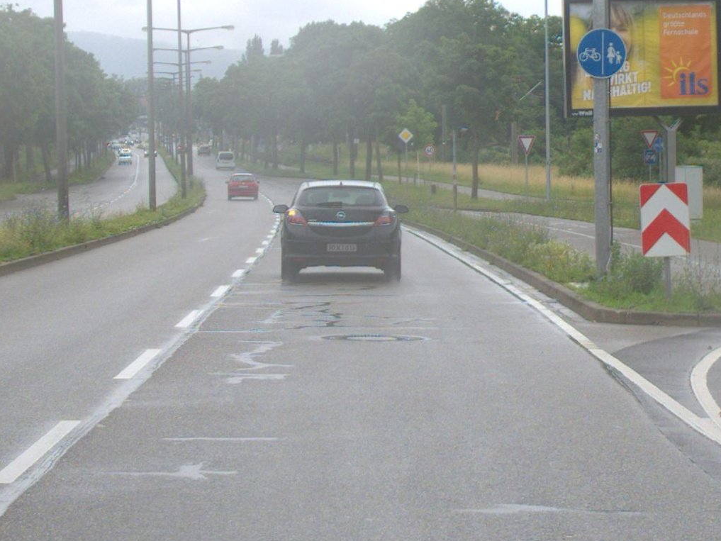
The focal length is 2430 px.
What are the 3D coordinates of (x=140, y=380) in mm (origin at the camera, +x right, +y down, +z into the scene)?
(-1589, 785, 17563)

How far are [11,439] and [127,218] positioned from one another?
43.9m

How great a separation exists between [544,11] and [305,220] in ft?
18.8

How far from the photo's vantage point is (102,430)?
47.2ft

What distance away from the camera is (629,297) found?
25.7m

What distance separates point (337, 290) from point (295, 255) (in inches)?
84.9

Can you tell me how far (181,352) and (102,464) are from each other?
7629 millimetres

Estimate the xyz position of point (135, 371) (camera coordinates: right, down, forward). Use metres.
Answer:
(-1.70, 0.76, 18.39)

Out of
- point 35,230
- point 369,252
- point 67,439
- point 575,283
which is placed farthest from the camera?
point 35,230

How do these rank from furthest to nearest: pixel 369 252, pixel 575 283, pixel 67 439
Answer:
pixel 369 252
pixel 575 283
pixel 67 439

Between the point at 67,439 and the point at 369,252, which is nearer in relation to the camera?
the point at 67,439

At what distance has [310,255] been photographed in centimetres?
3309

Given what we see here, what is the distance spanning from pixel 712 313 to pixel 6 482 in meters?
13.8

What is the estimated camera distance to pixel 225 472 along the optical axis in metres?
12.3

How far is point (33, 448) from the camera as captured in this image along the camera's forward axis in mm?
13318

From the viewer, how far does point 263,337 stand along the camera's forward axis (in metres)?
22.3

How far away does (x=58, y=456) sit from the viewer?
1311cm

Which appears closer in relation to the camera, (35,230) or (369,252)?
(369,252)

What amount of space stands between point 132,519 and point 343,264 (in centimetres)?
2257

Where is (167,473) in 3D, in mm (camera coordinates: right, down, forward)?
(-970, 1013, 12254)

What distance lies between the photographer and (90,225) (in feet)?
155

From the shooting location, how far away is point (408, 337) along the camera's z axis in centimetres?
2248
